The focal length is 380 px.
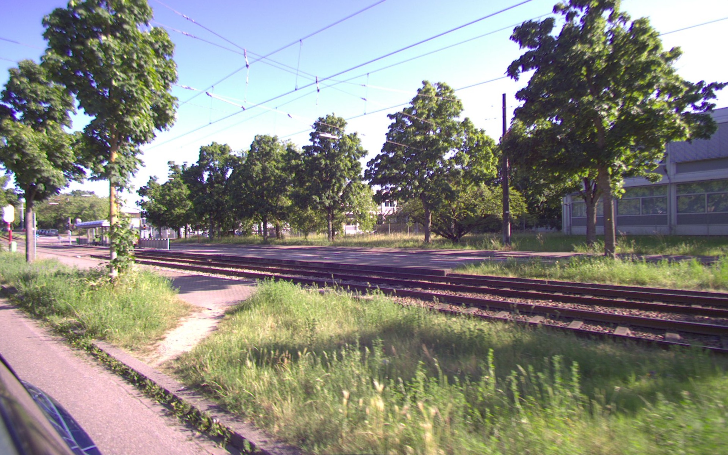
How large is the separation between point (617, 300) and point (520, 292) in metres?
1.99

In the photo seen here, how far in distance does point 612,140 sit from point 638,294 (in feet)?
15.2

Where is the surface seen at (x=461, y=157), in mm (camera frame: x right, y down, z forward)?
(7602, -4888, 27904)

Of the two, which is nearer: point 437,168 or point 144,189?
point 437,168

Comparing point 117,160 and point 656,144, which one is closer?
point 117,160

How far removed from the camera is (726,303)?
7.97m

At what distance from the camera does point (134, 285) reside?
7852 mm

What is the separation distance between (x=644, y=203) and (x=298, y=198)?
32033 mm

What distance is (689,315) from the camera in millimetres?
6746

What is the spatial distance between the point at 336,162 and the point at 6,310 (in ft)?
98.5

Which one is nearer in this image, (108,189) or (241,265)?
(108,189)

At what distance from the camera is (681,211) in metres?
30.4

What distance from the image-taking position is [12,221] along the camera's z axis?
1023 inches

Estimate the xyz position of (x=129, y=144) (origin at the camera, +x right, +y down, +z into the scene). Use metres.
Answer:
(-5.15, -1.78, 8.51)

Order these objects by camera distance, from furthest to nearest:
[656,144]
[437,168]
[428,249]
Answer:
[437,168] → [428,249] → [656,144]

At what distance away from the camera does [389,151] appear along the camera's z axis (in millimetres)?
30700

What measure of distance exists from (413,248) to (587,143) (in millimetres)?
19317

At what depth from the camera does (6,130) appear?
12.7m

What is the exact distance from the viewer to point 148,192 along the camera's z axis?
6866 cm

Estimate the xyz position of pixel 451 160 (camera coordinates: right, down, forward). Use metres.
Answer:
(7.69, -5.30, 31.15)

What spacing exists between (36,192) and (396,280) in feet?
49.2

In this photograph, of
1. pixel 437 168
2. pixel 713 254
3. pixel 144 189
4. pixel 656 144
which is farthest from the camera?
pixel 144 189

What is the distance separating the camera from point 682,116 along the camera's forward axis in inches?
415
